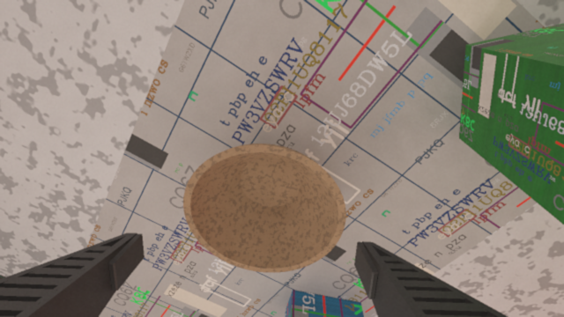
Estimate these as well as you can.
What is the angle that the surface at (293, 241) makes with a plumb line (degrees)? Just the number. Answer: 31
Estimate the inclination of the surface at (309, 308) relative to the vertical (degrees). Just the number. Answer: 0
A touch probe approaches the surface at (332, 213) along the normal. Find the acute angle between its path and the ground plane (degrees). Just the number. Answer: 24
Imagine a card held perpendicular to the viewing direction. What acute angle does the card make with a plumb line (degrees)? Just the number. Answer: 61
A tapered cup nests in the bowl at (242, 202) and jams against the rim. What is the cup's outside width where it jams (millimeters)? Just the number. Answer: 83
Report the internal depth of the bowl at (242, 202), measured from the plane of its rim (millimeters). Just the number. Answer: 34
